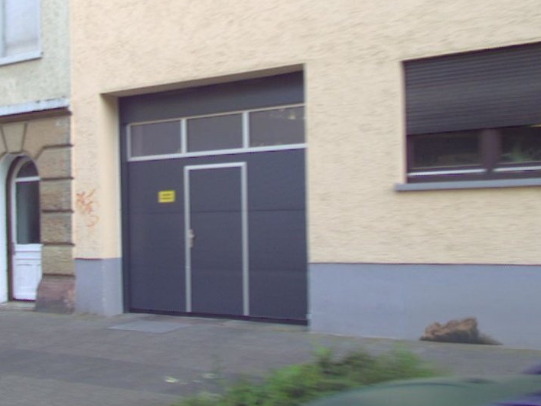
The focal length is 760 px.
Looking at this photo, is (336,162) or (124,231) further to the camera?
(124,231)

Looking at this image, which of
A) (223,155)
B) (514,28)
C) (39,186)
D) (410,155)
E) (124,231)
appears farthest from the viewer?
(39,186)

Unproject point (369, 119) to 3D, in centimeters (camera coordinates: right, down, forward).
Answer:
(106, -88, 873)

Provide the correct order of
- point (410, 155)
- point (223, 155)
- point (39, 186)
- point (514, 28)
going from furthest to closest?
point (39, 186)
point (223, 155)
point (410, 155)
point (514, 28)

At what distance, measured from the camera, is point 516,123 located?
817 centimetres

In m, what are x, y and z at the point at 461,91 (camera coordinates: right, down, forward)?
(1.95, -1.12, 8.42)

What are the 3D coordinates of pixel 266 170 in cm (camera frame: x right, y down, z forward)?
(-7, -40, 985)

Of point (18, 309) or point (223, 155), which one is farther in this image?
point (18, 309)

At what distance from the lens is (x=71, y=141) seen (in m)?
10.7

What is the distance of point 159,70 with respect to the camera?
1002cm

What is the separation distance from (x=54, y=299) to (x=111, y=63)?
11.1 ft

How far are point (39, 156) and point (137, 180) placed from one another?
1.58m

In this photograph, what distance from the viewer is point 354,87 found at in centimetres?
880

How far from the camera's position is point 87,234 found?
417 inches

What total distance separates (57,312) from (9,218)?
2.08 m

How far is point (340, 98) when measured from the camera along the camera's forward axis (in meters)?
8.89

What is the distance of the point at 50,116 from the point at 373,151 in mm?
4941

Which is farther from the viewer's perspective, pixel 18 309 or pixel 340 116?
pixel 18 309

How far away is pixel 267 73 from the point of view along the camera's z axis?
31.6 feet

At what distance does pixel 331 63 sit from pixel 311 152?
3.84 ft

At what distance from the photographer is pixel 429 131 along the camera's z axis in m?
8.51

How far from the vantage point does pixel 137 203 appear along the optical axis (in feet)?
35.5

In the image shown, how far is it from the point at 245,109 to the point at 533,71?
11.3ft
